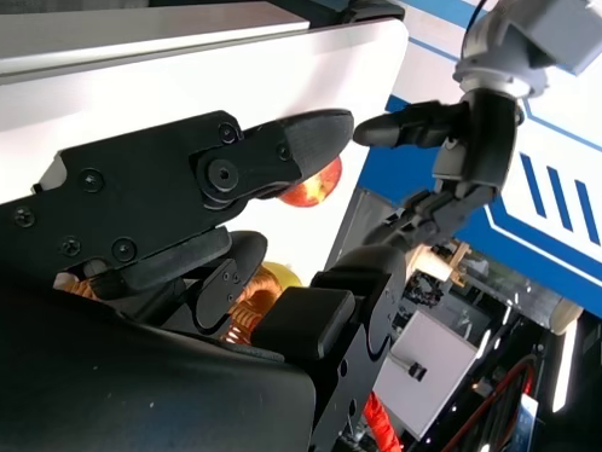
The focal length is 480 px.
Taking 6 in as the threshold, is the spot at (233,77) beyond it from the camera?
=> yes
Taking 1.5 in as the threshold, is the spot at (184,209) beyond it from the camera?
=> yes
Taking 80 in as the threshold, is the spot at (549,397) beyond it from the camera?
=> yes
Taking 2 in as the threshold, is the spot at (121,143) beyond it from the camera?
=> yes
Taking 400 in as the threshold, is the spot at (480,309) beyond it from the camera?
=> no
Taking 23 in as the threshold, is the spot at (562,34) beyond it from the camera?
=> no
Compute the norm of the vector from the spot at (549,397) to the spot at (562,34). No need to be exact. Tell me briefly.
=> It comes to 181 in.
